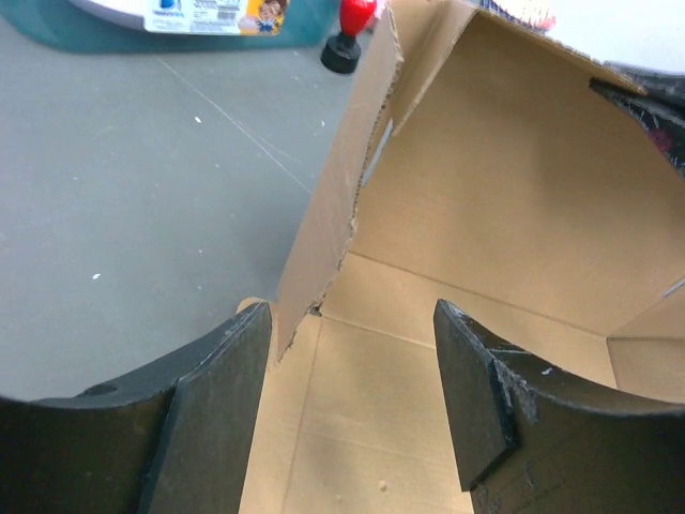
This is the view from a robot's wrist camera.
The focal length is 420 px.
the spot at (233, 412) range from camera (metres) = 0.105
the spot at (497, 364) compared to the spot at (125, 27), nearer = spot at (497, 364)
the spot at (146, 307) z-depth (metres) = 0.250
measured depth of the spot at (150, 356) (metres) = 0.237
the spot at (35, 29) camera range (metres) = 0.316
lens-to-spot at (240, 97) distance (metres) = 0.375
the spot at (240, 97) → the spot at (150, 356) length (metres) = 0.244
